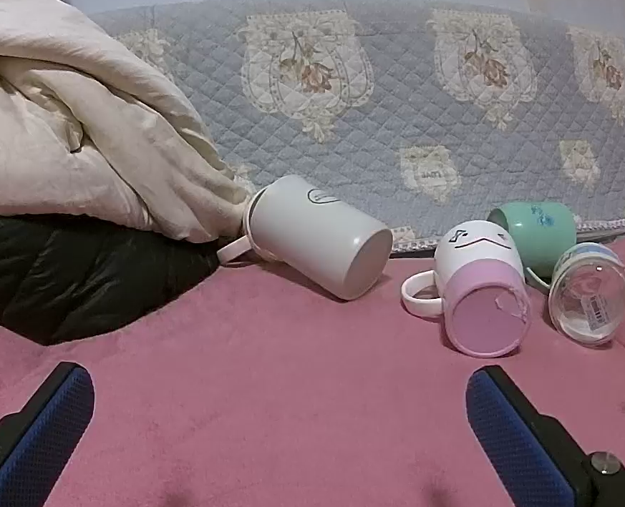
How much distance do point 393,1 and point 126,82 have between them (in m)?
0.455

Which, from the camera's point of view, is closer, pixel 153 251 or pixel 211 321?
pixel 211 321

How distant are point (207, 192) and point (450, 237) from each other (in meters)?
0.231

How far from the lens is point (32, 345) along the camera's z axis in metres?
0.295

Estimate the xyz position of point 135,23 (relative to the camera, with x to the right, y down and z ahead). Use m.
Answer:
(-0.263, -0.350, 0.560)

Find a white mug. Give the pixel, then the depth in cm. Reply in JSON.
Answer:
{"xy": [323, 237], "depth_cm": 37.0}

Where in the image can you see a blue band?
[590, 252]

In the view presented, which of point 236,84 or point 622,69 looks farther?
point 622,69

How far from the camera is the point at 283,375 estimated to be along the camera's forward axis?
26.7cm

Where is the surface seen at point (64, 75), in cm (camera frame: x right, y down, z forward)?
(-21.0, -15.3, 31.0)

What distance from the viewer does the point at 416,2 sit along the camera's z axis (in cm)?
60.4

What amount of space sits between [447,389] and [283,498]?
0.131m

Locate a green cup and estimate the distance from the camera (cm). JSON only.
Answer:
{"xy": [538, 223], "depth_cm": 44.2}

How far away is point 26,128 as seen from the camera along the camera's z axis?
0.276m

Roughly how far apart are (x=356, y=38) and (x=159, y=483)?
61.6cm

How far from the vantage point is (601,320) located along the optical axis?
12.21 inches

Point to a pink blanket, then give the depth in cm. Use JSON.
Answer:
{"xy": [208, 477], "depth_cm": 17.8}

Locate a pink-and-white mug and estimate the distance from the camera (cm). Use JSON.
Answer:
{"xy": [480, 294], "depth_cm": 28.0}

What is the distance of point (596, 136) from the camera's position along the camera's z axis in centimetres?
64.3

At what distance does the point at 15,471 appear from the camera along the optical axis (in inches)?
2.45

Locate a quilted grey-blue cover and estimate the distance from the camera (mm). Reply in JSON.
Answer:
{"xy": [423, 84], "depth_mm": 611}

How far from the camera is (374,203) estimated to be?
0.589 metres

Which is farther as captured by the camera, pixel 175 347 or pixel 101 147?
pixel 101 147
